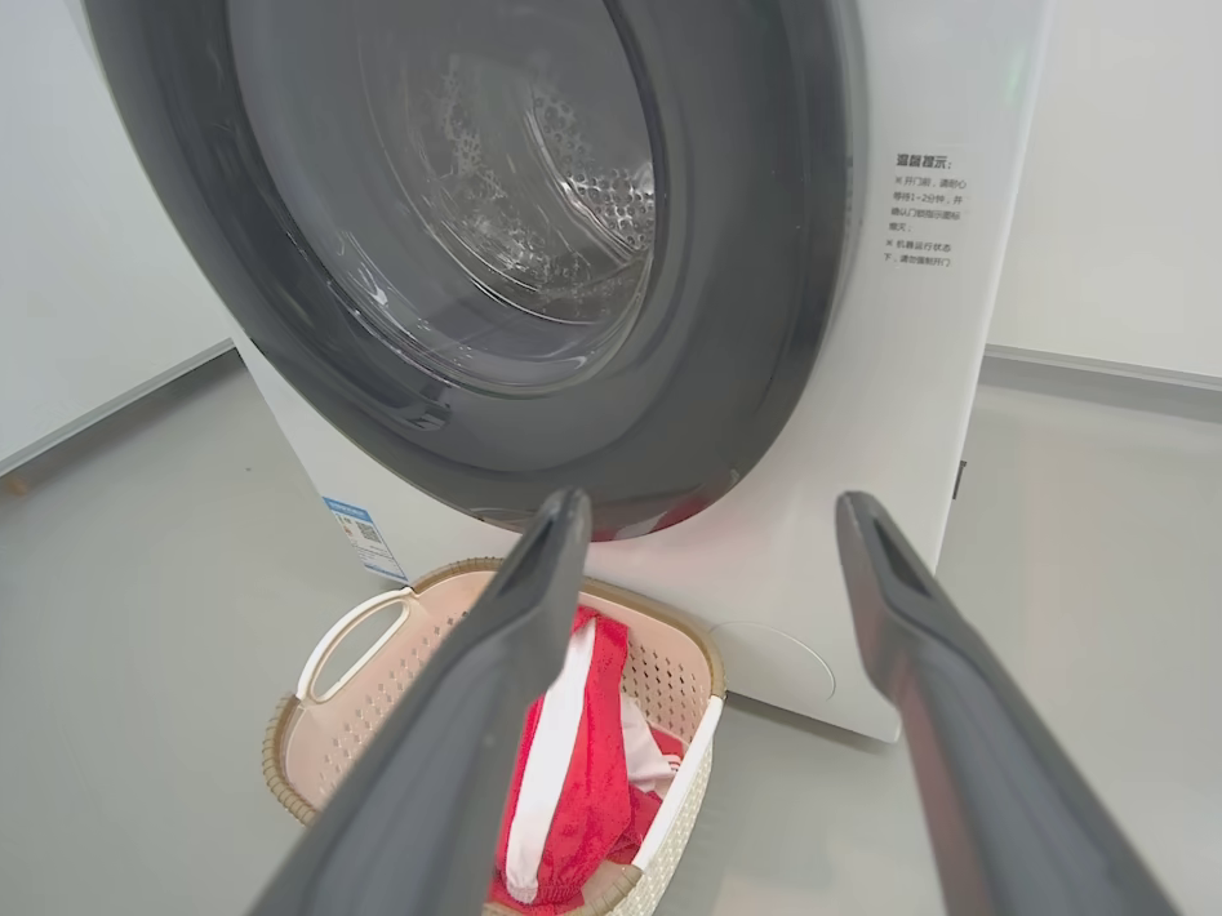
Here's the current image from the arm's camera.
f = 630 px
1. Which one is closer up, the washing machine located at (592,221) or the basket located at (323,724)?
washing machine
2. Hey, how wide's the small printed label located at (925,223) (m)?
0.033
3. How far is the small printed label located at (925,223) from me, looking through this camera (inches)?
10.7
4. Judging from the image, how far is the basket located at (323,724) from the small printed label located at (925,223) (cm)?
50.4
